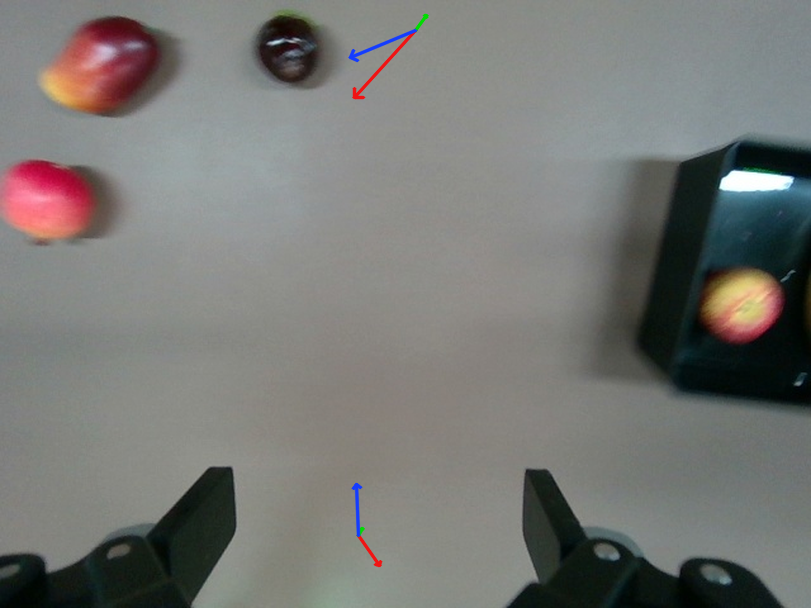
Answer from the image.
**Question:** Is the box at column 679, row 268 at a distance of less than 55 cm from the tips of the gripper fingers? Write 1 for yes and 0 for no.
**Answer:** 1

